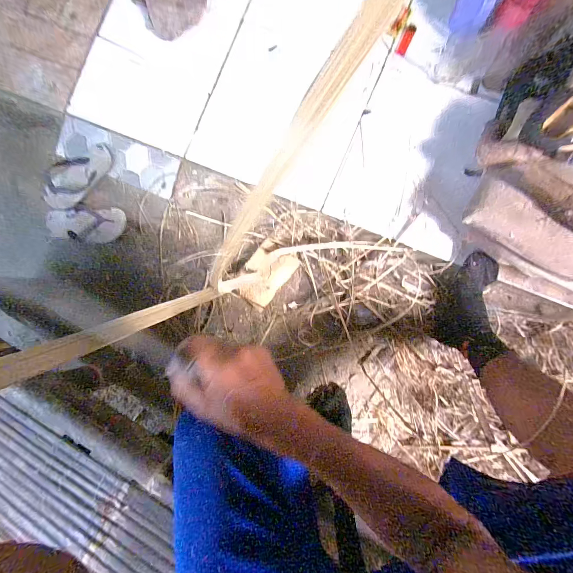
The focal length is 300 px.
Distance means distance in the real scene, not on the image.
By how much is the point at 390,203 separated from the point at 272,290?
0.36 metres

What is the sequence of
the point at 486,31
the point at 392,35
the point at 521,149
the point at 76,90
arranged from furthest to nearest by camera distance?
1. the point at 76,90
2. the point at 392,35
3. the point at 486,31
4. the point at 521,149

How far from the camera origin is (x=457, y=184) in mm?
706

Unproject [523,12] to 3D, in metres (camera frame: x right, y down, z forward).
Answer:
(0.506, -0.584, 0.634)

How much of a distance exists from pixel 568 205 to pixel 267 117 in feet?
2.22

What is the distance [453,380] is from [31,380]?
86.7 centimetres

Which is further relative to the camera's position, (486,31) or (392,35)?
(392,35)

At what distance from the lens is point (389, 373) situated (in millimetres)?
761

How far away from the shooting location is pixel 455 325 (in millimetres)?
705

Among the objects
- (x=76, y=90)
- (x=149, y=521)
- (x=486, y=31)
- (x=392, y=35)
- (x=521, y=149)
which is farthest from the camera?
(x=76, y=90)

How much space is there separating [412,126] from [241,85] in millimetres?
453

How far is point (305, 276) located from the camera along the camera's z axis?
0.80 metres

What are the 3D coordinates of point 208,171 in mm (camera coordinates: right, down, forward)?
(-212, -313, 811)

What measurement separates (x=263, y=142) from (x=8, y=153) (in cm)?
80.0

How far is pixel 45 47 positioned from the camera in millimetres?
874

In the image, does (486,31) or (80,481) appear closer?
(80,481)

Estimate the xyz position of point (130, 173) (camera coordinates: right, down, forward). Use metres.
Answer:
(-0.442, -0.318, 0.840)

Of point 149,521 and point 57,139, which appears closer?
point 149,521

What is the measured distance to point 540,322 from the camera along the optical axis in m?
0.69

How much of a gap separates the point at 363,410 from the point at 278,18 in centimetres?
104.3

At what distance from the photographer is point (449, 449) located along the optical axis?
71.9cm

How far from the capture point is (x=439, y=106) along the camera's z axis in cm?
71.9

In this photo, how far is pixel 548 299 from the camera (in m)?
0.70
